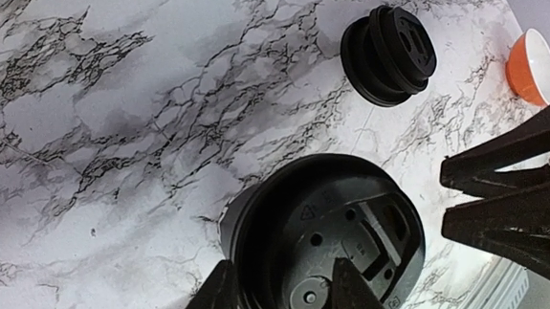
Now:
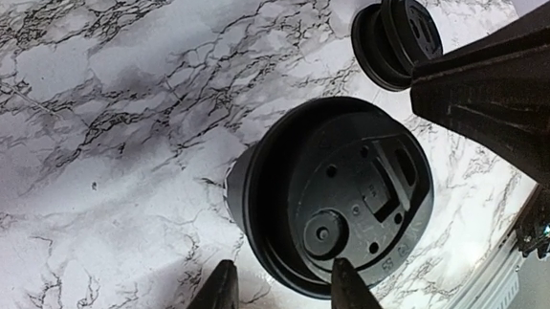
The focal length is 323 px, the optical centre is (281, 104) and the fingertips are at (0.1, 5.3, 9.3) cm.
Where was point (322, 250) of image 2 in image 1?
out of view
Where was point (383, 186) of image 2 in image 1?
[371, 243]
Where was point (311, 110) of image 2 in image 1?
[297, 170]
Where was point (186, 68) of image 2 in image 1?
[172, 107]
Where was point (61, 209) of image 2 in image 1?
[64, 256]
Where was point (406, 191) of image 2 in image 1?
[396, 247]
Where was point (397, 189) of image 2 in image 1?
[386, 246]
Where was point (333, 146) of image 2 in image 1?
[317, 215]
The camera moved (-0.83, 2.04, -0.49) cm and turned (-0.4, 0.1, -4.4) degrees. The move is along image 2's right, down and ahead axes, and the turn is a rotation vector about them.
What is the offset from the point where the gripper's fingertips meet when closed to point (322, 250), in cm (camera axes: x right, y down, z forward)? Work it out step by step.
In image 1: out of view, so can't triangulate
Estimated depth ≈ 11.2 cm
Right of the camera ≈ 1.6 cm
Down from the camera ≈ 5.4 cm
Offset = (right, down, depth) - fingertips = (1.6, 5.4, 11.2) - (0.1, 5.3, 9.3) = (1.5, 0.1, 1.9) cm
Between the fingers? no
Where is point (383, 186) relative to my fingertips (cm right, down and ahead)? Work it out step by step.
In image 1: (371, 243)
Lens distortion: too large to triangulate
Estimated depth ≈ 12.4 cm
Right of the camera ≈ 4.1 cm
Down from the camera ≈ 3.3 cm
Offset = (right, down, depth) - fingertips = (4.1, 3.3, 12.4) - (0.1, 5.3, 9.3) = (4.0, -2.0, 3.1) cm
Between the fingers? no
